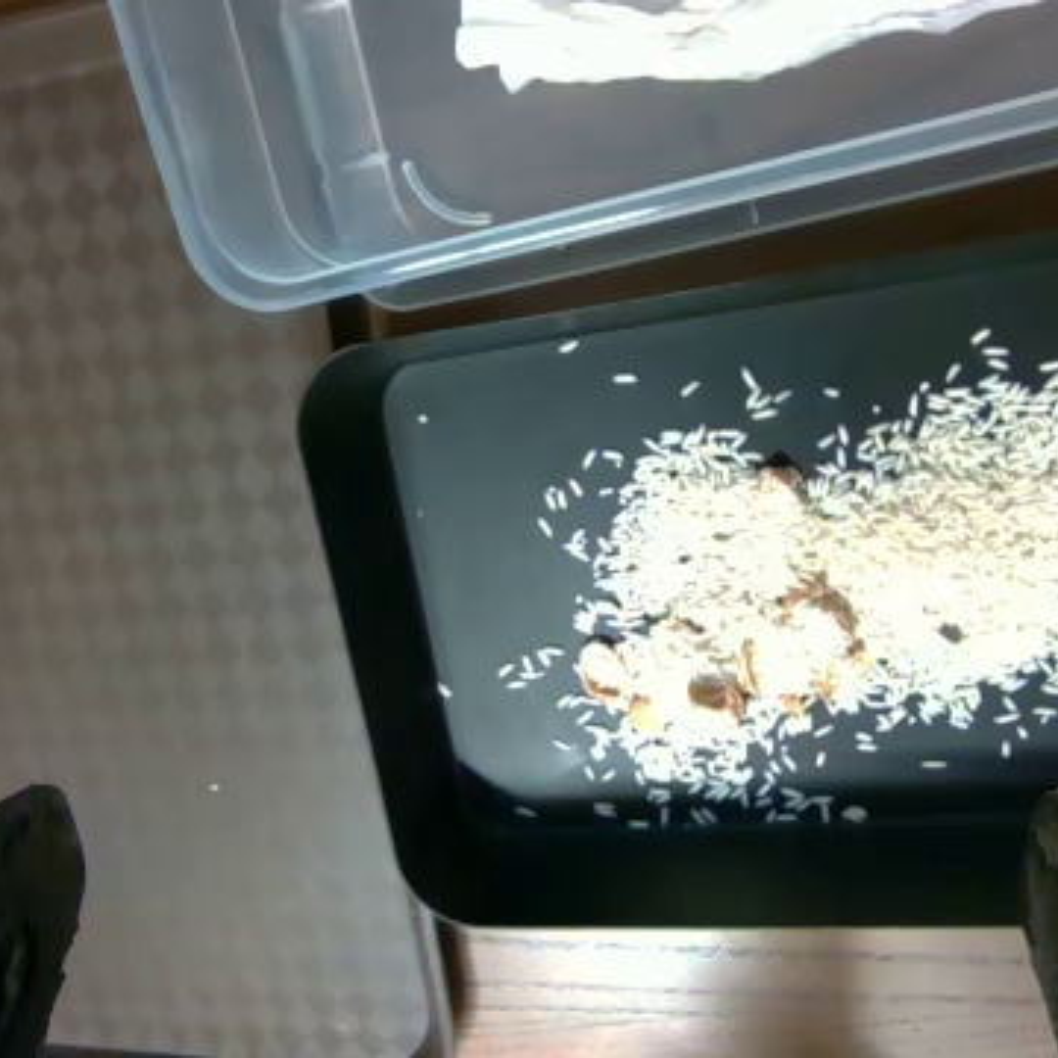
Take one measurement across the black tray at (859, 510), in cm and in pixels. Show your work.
Physical size ≈ 19.6 cm
Edges: (854, 266), (868, 924)
Apparent size = √((868 − 854)² + (924 − 266)²) = 658 px
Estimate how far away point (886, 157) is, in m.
0.254
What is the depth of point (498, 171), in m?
0.279
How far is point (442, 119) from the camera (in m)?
0.278
